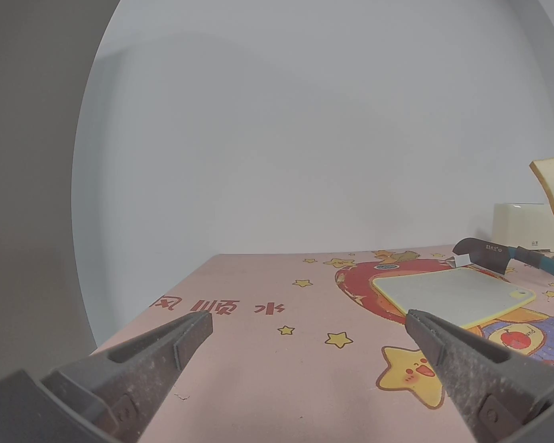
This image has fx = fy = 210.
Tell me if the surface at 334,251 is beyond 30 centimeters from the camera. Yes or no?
Yes.
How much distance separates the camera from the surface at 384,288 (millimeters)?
Around 320 millimeters.
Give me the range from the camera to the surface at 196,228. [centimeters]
Around 62 centimeters.
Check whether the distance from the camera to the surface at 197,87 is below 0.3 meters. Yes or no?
No.
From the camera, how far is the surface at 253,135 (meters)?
Around 0.60 meters.
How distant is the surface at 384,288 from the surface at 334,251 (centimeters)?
Around 30 centimeters.
